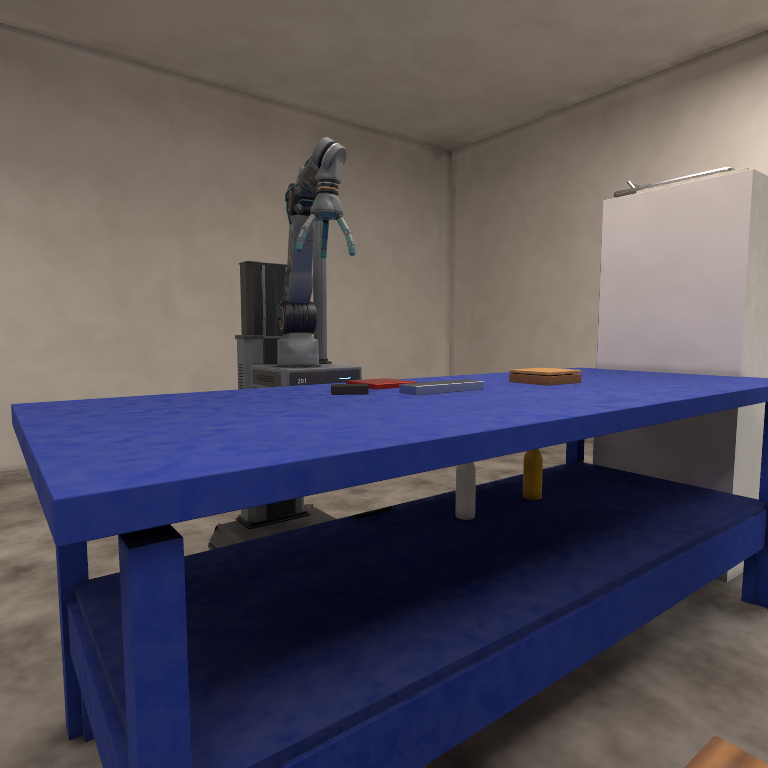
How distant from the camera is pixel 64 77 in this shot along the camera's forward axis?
153.02 inches

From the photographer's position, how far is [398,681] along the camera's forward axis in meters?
0.931

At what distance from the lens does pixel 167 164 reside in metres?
4.353

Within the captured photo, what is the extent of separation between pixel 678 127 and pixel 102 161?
4.489 metres

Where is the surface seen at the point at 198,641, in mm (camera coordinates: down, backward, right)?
(507, -1051, -365)

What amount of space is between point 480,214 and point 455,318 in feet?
3.915

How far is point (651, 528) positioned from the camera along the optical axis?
166.4 cm

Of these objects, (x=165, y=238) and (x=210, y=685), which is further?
(x=165, y=238)

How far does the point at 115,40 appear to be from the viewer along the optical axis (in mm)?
3863

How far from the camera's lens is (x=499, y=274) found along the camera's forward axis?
18.834ft

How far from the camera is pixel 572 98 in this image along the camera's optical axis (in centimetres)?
480.7

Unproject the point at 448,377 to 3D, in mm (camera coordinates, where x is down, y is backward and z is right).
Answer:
(-24, -2009, 243)

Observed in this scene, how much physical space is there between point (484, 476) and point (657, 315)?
1773 millimetres

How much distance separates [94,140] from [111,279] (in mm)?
1033

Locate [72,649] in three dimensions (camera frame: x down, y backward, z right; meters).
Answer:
(0.617, -1.240, -0.724)

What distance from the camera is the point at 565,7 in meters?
3.467

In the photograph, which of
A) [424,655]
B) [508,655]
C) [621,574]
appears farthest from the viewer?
[621,574]

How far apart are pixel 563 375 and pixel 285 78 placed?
3946 mm

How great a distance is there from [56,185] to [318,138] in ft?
7.707

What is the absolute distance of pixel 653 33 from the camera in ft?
12.356

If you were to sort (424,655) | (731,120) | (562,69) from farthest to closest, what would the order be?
(562,69), (731,120), (424,655)

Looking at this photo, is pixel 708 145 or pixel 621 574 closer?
pixel 621 574

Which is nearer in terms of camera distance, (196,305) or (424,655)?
(424,655)
